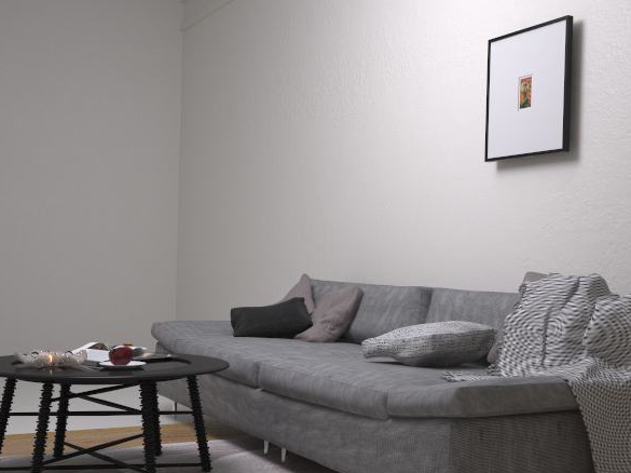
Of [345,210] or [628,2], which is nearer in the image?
[628,2]

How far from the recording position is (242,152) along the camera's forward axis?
24.6ft

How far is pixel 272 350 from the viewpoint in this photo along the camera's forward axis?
4363mm

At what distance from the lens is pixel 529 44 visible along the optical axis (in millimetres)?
4213

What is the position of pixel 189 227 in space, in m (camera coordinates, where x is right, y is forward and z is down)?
(-1.09, 8.57, -0.08)

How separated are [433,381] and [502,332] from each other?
46cm

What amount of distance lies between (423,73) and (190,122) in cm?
388

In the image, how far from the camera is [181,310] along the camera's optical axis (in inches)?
342

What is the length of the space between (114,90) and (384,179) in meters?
3.92

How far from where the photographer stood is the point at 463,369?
358 cm

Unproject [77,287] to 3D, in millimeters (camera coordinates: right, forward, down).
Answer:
(-2023, 8478, 445)

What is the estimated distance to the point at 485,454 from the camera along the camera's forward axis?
279 centimetres

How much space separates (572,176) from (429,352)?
1072 mm

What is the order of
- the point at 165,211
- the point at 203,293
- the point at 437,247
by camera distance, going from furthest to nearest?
the point at 165,211 → the point at 203,293 → the point at 437,247

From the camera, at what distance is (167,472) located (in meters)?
3.79

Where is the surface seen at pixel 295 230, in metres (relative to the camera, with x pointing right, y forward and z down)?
(-0.13, 6.56, -0.04)

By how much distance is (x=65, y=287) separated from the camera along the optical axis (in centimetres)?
844

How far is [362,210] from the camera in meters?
5.70

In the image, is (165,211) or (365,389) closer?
(365,389)

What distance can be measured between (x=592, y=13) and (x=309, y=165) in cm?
278

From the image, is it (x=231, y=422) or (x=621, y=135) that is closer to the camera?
(x=621, y=135)

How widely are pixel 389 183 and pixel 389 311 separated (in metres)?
1.05

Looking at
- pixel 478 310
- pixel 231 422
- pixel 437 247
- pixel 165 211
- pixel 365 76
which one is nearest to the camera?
pixel 478 310
